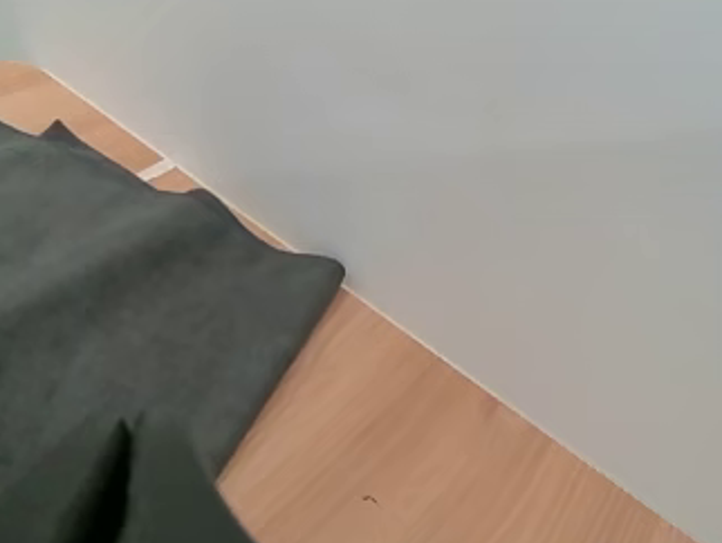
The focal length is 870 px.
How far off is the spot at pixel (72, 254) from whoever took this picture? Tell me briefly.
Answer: Approximately 62.0 cm.
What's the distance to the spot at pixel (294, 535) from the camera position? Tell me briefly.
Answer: About 52.2 cm.
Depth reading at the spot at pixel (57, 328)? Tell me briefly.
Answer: That's 56.5 cm.
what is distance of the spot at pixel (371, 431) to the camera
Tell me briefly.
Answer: Somewhere near 59.9 cm.
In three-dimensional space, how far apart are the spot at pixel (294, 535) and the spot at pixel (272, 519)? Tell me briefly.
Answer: Around 1.6 cm, point to point.
